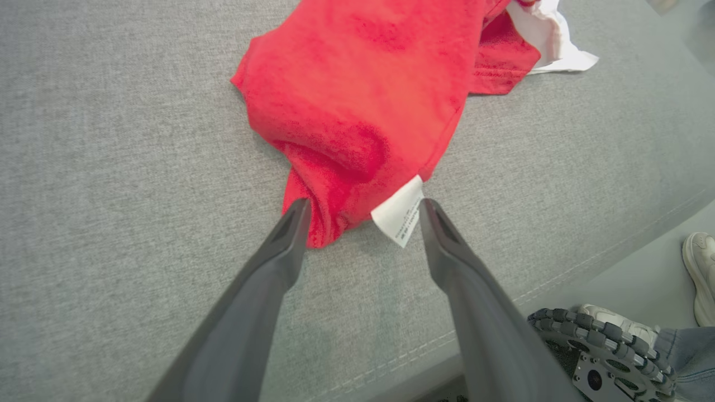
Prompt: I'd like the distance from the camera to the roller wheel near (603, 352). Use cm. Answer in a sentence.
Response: Along the camera's viewing axis, the roller wheel near (603, 352) is 32.3 cm out.

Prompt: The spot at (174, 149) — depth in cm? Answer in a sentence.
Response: The picture puts the spot at (174, 149) at a depth of 13.2 cm.

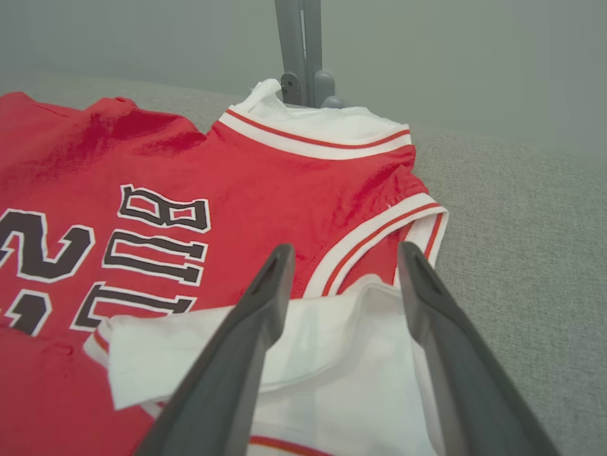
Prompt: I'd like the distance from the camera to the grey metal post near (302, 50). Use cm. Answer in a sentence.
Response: Along the camera's viewing axis, the grey metal post near (302, 50) is 54.8 cm out.

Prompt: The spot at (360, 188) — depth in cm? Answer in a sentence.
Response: The picture puts the spot at (360, 188) at a depth of 21.5 cm.

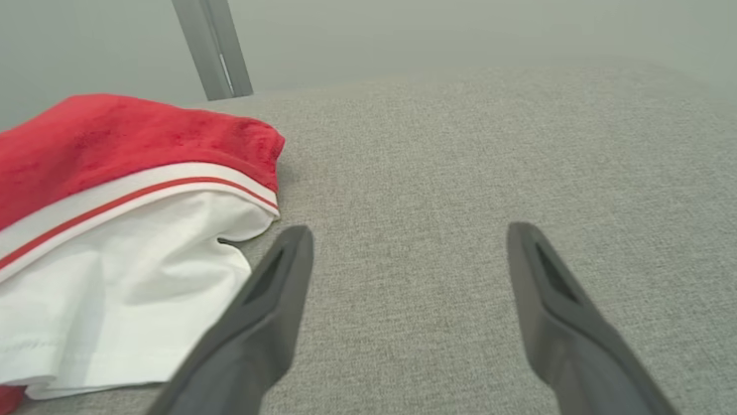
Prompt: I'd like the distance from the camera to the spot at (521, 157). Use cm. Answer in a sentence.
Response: Along the camera's viewing axis, the spot at (521, 157) is 31.3 cm out.

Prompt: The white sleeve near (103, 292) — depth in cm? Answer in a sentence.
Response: The picture puts the white sleeve near (103, 292) at a depth of 23.6 cm.

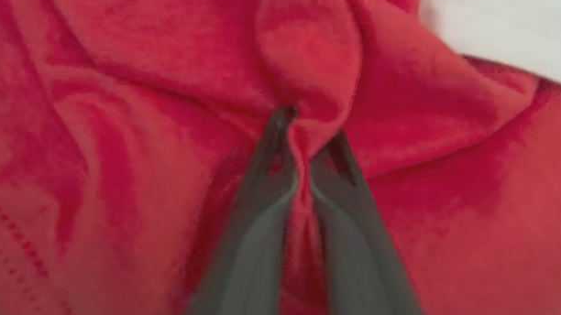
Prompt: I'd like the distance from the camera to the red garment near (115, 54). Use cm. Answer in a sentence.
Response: Along the camera's viewing axis, the red garment near (115, 54) is 8.9 cm out.

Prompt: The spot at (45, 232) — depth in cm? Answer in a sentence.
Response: The picture puts the spot at (45, 232) at a depth of 9.4 cm.

